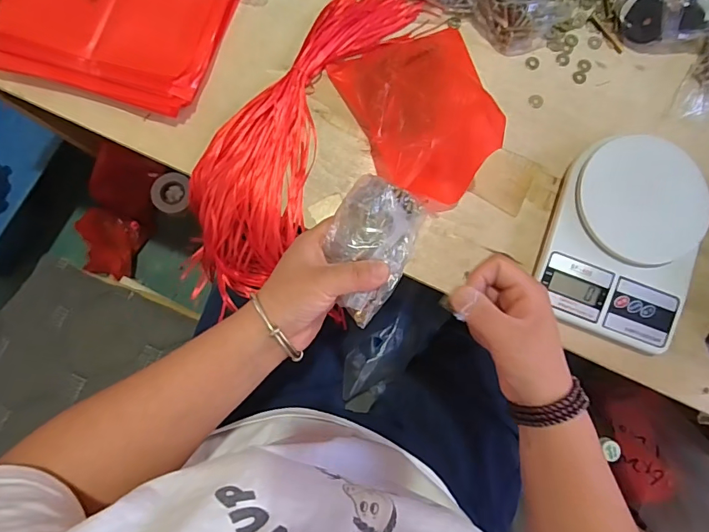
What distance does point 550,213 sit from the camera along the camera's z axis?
0.472m

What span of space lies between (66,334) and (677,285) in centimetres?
77.8

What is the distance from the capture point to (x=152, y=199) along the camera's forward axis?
844 millimetres

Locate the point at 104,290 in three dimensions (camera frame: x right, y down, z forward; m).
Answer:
(-0.362, 0.034, 0.659)

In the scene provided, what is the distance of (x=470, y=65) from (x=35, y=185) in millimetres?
709

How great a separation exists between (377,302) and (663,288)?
12.30 inches

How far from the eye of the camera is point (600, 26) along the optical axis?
49.9 centimetres

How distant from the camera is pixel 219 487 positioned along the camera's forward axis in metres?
0.247

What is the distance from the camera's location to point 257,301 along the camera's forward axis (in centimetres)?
34.1

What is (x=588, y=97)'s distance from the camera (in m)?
0.490

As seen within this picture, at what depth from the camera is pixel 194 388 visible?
0.331 meters

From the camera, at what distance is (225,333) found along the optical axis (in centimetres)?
33.8

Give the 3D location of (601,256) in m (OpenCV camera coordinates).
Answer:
(0.257, -0.010, 0.449)

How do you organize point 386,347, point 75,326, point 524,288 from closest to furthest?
point 524,288 < point 386,347 < point 75,326

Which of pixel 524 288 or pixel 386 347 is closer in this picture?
pixel 524 288

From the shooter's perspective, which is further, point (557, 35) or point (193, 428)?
point (557, 35)

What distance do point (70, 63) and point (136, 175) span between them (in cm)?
37.0

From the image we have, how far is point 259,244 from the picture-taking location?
1.545ft

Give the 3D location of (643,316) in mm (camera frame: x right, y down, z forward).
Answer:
(297, 51, 443)

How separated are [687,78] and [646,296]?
0.262m

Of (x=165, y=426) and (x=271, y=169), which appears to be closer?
(x=165, y=426)

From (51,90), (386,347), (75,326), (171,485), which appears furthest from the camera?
(75,326)

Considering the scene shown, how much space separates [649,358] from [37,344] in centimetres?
78.5
